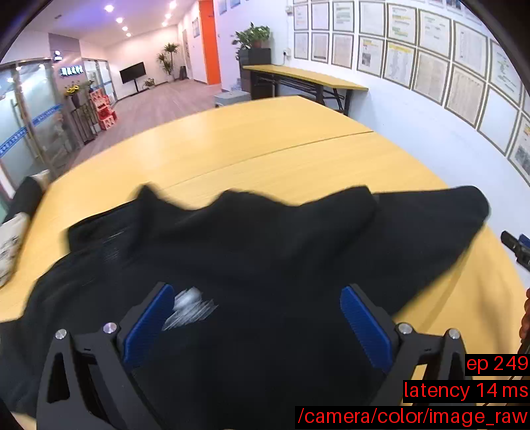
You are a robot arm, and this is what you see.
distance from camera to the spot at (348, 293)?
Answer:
Around 105 mm
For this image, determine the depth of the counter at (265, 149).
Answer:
Around 415 mm
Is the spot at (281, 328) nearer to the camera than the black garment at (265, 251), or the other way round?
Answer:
The spot at (281, 328)
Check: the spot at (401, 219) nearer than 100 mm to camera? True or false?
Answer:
False
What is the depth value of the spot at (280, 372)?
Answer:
Around 142 mm
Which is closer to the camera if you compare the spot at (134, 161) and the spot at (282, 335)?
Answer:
The spot at (282, 335)
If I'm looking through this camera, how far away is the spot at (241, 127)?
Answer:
Around 497 mm
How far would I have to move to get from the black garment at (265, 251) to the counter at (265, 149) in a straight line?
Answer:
Around 269 mm
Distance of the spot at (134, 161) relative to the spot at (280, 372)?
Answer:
Around 518 mm
